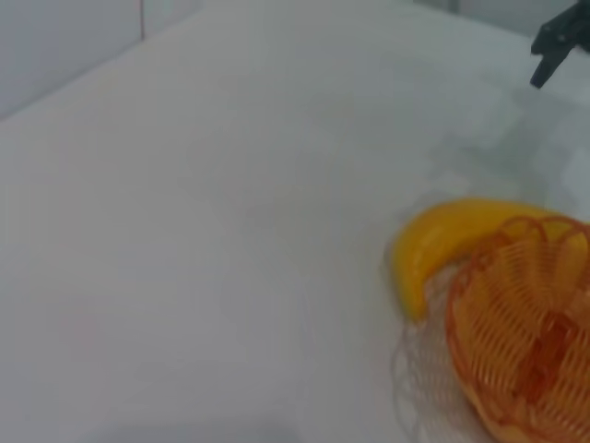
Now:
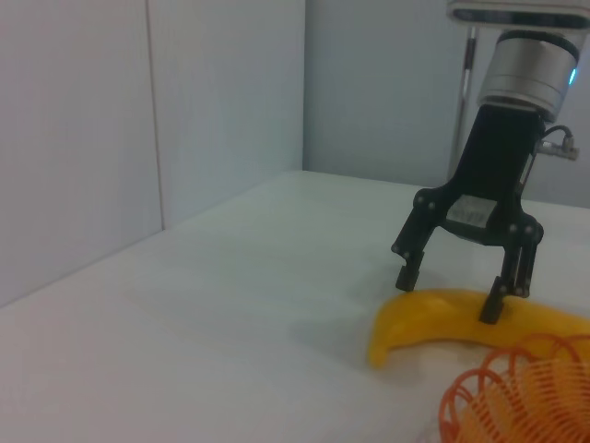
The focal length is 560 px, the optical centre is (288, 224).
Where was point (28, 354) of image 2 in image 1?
[20, 196]
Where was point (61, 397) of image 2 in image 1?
[65, 249]
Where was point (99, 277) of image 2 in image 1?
[80, 101]
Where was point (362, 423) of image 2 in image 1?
[361, 294]
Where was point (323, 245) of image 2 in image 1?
[318, 80]
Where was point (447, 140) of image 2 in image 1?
out of view
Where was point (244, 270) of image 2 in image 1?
[237, 107]
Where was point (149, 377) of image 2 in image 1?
[152, 232]
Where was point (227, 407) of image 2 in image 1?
[233, 271]
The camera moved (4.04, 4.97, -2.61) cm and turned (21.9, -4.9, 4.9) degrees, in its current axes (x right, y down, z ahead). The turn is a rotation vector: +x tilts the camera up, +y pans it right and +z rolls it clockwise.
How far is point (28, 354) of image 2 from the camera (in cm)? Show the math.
Same point in image 1: (20, 196)
Lens distortion: small
With the camera's turn undone = (20, 196) rotated by (-21.9, 4.9, -4.9) degrees = (70, 436)
Parallax in y = 436 - 354 = 82 px
Pixels from centre = 436 - 224 = 212 px
Depth = (focal length × move down - pixels from centre × move ahead) / parallax = (560 × 4.97 - 212 × (-2.61)) / 82 = (2783.2 - (-553.32)) / 82 = 3336.52 / 82 = 40.7 cm
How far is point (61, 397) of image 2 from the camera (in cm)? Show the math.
Same point in image 1: (65, 249)
Lens distortion: small
With the camera's turn undone = (65, 249) rotated by (-21.9, 4.9, -4.9) degrees = (112, 493)
Parallax in y = 493 - 397 = 96 px
Pixels from centre = 493 - 224 = 269 px
Depth = (focal length × move down - pixels from centre × move ahead) / parallax = (560 × 4.97 - 269 × (-2.61)) / 96 = (2783.2 - (-702.09)) / 96 = 3485.29 / 96 = 36.3 cm
